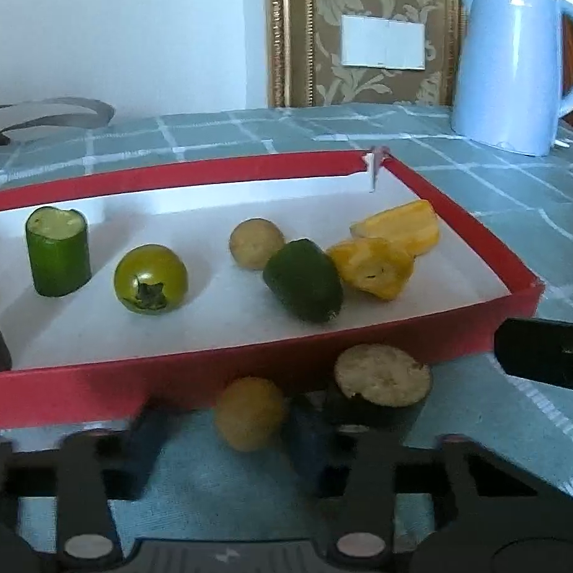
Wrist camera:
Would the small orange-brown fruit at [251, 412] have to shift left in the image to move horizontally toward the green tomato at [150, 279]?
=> yes
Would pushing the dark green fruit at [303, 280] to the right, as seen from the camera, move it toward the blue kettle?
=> yes
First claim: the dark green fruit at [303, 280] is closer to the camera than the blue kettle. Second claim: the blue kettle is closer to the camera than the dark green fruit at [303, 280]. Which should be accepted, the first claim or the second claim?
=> the first claim
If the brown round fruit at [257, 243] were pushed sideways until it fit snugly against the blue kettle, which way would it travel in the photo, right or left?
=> right
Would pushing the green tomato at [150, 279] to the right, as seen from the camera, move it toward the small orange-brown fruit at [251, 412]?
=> yes
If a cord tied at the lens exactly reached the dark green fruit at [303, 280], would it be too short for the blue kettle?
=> yes
